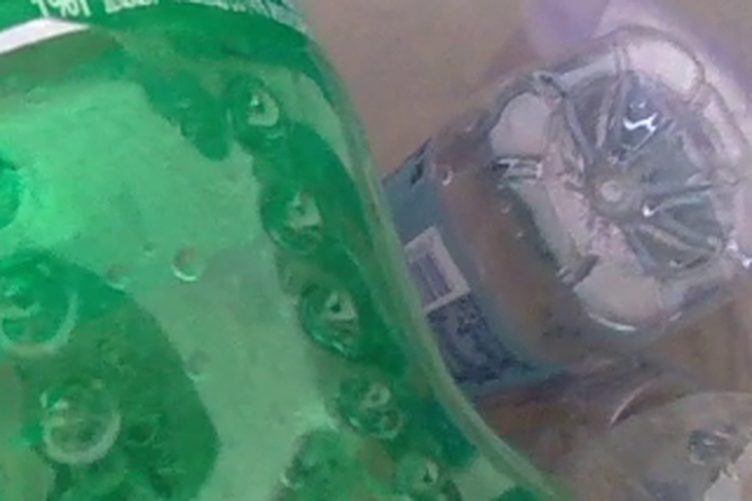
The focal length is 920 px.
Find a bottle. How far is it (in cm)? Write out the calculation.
Location: (591, 211)
Endpoints: (524, 73), (643, 345)
Apparent size = √((643 − 524)² + (345 − 73)²) = 297 px
Real size ≈ 6.2 cm
Depth = focal length × real size / apparent size = 920 × 6.2 / 297 = 19.2 cm
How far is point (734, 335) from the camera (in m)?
0.191
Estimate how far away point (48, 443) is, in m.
0.068
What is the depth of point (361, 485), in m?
0.071
